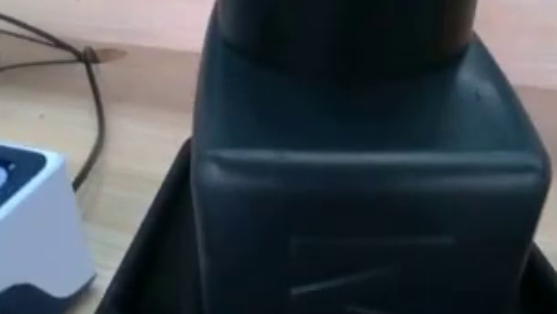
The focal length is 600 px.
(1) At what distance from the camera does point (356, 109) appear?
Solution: About 6.6 centimeters from the camera.
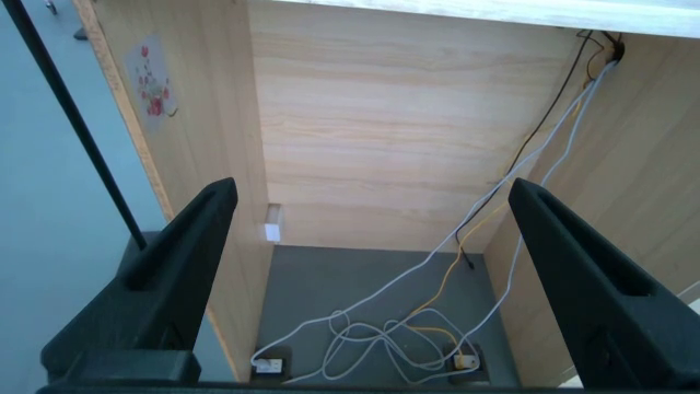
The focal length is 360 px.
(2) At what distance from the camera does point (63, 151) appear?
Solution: About 132.2 centimeters from the camera.
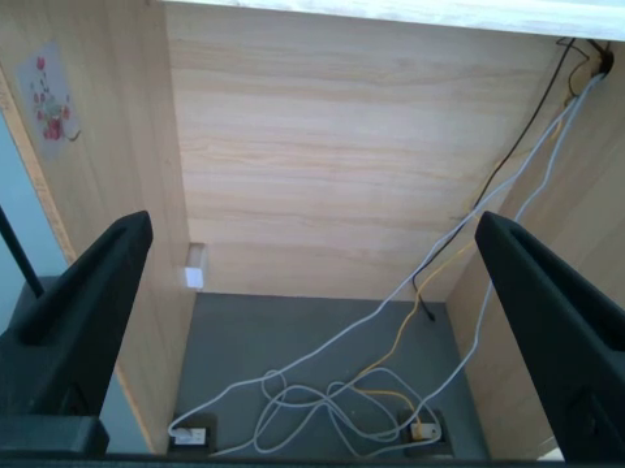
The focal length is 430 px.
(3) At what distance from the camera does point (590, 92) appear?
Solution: About 82.5 centimeters from the camera.
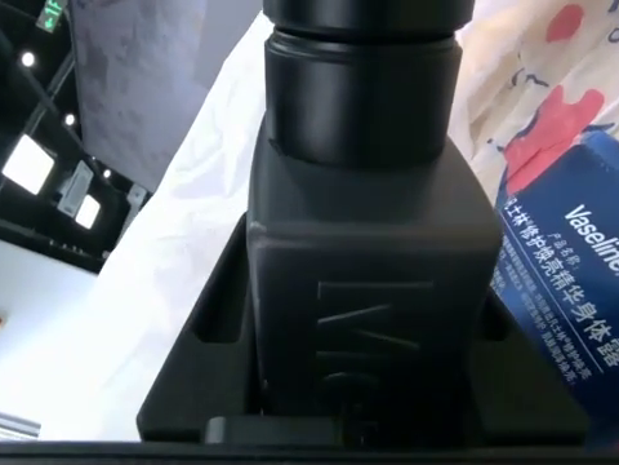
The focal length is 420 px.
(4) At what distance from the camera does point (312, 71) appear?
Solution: About 6.3 centimeters from the camera.
